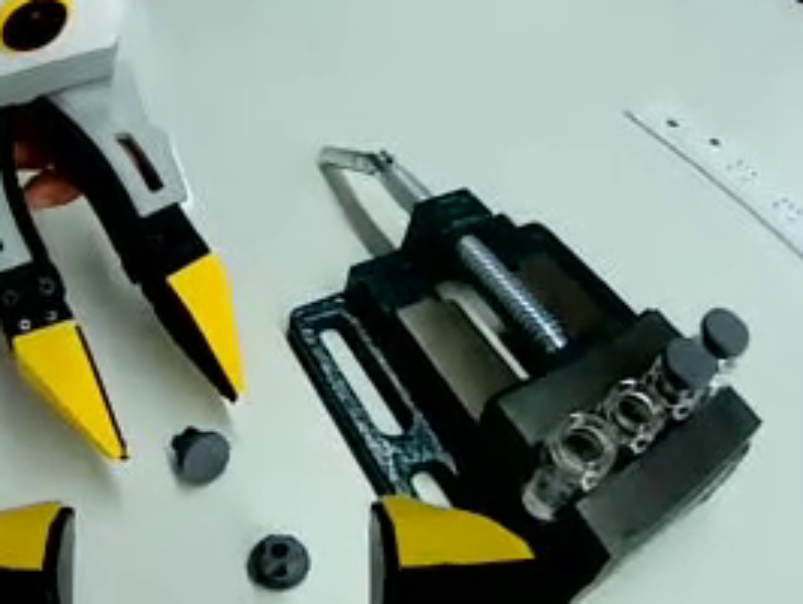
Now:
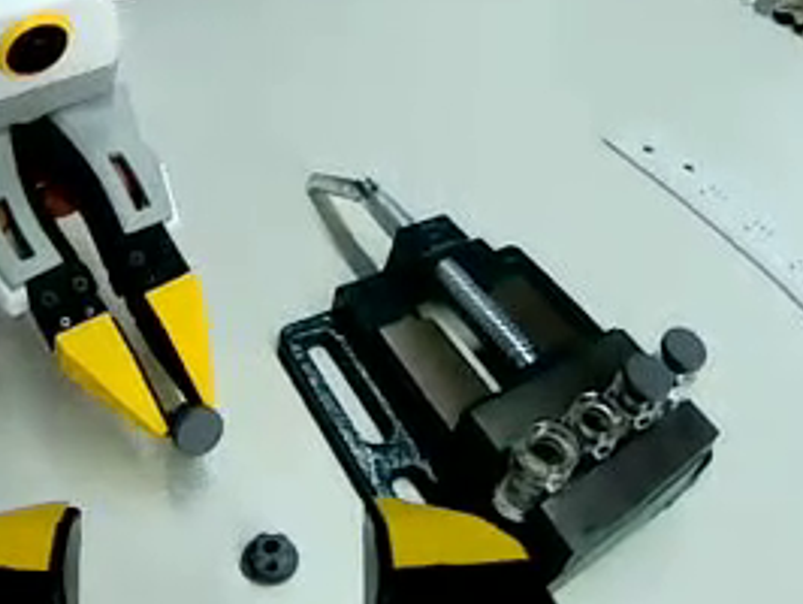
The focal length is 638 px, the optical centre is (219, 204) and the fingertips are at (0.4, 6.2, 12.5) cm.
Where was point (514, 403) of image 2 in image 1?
[544, 392]
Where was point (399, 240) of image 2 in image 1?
[417, 215]
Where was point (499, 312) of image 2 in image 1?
[525, 293]
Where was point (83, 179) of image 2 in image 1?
[90, 161]
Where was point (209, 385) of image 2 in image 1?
[239, 372]
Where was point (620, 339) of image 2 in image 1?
[656, 322]
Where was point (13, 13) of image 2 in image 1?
out of view
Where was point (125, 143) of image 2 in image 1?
[131, 124]
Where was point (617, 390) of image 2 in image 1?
[656, 377]
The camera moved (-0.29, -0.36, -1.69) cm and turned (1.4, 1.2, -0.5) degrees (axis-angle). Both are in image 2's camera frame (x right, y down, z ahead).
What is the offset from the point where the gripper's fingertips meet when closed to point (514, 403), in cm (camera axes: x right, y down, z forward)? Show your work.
Match in image 1: (544, 392)
Lens distortion: too large to triangulate
Depth ≈ 18.6 cm
Right of the camera ≈ 9.7 cm
Down from the camera ≈ 6.5 cm
From the fingertips = (right, down, depth) - fingertips = (9.7, 6.5, 18.6) - (0.4, 6.2, 12.5) = (9.3, 0.3, 6.1) cm
Would the fingertips close on that exact spot? no
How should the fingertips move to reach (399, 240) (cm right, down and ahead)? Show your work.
Match in image 1: (417, 215)
Lens distortion: small
With the camera's turn undone = (417, 215) rotated by (-1.4, -1.2, 0.5) degrees = (402, 232)
Shift in y = 232 - 240 = -8 px, too small to triangulate
Depth ≈ 26.2 cm
Right of the camera ≈ 7.6 cm
Down from the camera ≈ 1.5 cm
From the fingertips = (right, down, depth) - fingertips = (7.6, 1.5, 26.2) - (0.4, 6.2, 12.5) = (7.2, -4.7, 13.7) cm
Would the fingertips close on that exact spot? no
